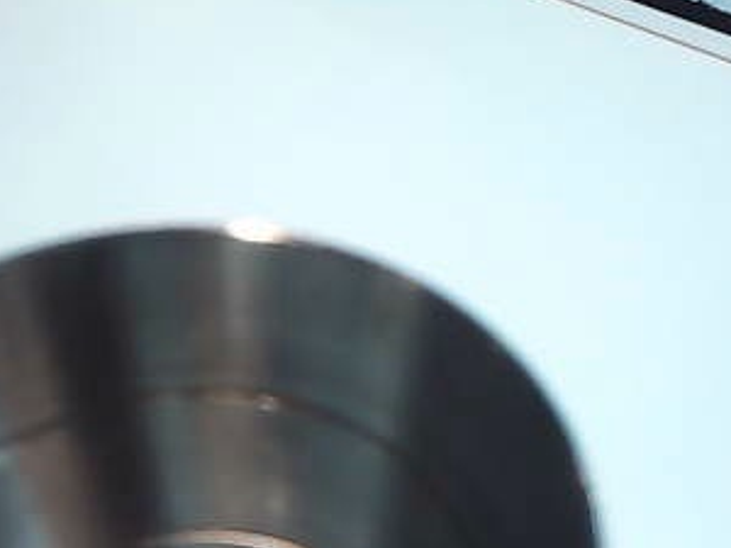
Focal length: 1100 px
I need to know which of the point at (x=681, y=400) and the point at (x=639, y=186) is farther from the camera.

the point at (x=639, y=186)

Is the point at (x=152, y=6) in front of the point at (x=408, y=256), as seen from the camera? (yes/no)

no

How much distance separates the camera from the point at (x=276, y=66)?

about 41.3 centimeters

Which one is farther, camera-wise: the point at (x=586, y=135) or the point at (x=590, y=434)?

the point at (x=586, y=135)

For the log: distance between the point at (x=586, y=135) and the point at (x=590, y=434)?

about 13.4 centimeters

